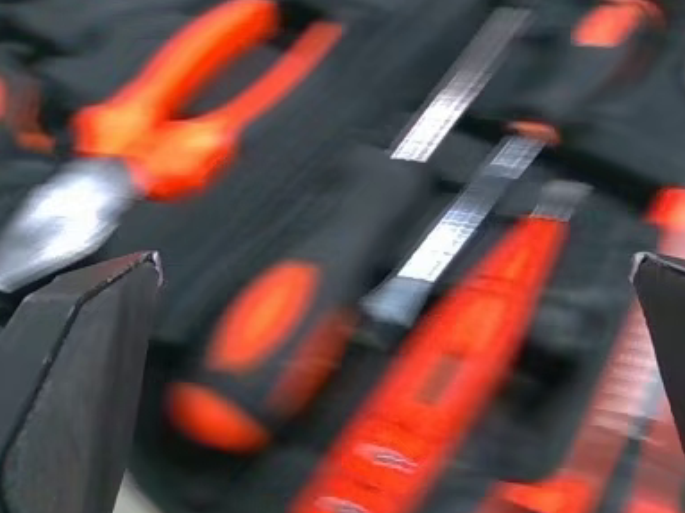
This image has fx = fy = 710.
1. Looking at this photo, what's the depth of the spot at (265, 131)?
20.6 centimeters
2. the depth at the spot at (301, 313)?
17.1 centimeters
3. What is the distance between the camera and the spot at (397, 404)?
15.8 centimeters
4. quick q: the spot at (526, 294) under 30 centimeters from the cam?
Yes
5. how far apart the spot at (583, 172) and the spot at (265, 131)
9.7 centimeters
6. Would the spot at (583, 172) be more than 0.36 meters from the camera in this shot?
No
